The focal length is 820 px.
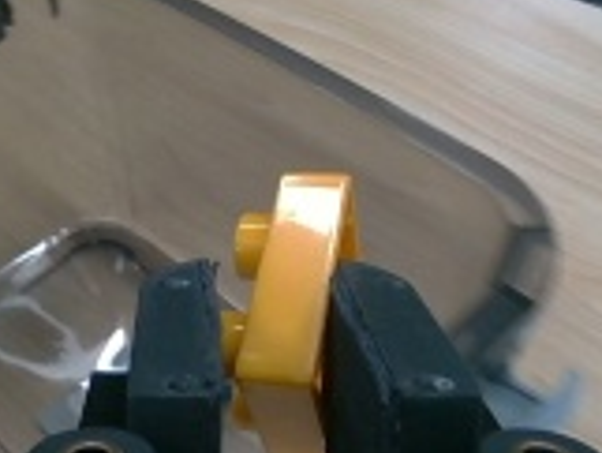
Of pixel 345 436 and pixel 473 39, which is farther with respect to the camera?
pixel 473 39

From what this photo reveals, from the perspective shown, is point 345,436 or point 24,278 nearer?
point 345,436

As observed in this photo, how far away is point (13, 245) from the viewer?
36.7cm

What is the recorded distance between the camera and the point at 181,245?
1.207ft

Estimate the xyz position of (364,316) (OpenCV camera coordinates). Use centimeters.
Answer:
(0.7, 1.0, 8.9)

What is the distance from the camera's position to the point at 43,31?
320mm

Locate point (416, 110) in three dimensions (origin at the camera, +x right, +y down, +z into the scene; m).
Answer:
(0.059, -0.060, 0.442)

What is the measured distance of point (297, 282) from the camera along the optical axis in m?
0.101

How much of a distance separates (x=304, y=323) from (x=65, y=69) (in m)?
0.267

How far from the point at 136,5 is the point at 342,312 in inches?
8.96

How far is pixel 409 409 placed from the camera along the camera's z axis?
0.074 meters

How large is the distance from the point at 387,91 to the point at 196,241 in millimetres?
153

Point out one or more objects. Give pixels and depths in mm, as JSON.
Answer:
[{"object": "orange brick", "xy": [293, 323], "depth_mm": 96}]

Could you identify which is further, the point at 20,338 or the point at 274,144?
the point at 20,338

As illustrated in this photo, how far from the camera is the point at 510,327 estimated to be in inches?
7.47

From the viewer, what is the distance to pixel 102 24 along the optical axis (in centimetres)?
31.4

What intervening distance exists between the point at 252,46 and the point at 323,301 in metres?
0.175

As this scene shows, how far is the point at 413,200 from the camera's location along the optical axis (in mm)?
242
